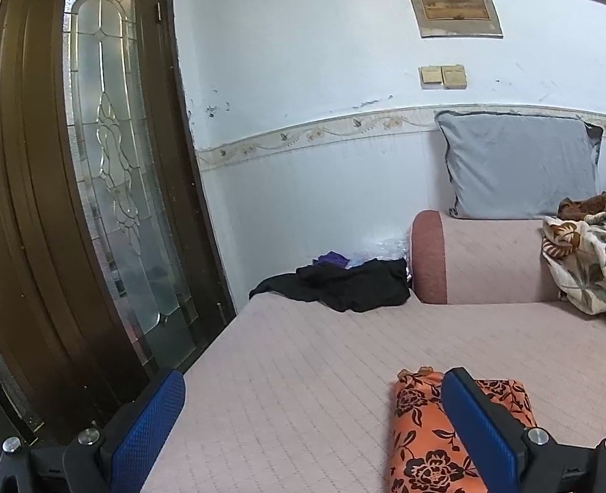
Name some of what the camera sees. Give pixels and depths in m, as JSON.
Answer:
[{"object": "folded orange cloth", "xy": [434, 445], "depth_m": 0.330}]

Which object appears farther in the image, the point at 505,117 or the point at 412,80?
the point at 412,80

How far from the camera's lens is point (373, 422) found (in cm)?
45.8

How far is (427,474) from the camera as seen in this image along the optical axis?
0.29m

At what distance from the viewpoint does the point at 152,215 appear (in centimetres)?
102.6

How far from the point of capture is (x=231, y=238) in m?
1.38

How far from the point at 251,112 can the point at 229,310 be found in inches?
34.17

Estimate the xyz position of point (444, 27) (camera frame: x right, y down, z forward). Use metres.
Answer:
(0.499, -0.812, 0.844)

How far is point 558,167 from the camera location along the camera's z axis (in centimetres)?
74.7

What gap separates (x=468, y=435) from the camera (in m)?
0.08

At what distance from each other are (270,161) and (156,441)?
1.22 meters

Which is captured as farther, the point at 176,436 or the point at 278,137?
the point at 278,137

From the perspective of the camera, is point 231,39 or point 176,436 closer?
point 176,436

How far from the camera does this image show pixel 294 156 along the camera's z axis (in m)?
1.19

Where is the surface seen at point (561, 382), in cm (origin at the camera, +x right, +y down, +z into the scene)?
(50.8, 24.8, 40.9)

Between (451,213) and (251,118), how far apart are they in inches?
33.34

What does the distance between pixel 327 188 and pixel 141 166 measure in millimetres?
695

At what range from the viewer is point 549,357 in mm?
484
